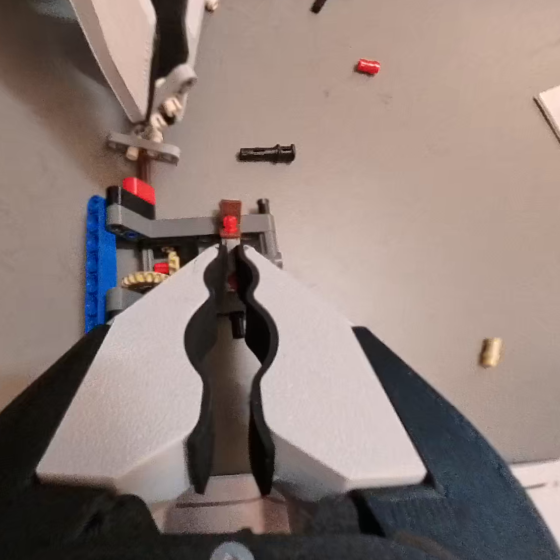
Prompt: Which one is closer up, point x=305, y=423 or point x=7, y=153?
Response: Point x=305, y=423

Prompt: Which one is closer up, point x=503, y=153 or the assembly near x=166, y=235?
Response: The assembly near x=166, y=235

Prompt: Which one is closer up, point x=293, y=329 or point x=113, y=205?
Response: Point x=293, y=329

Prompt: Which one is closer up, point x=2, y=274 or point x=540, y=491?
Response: Point x=2, y=274

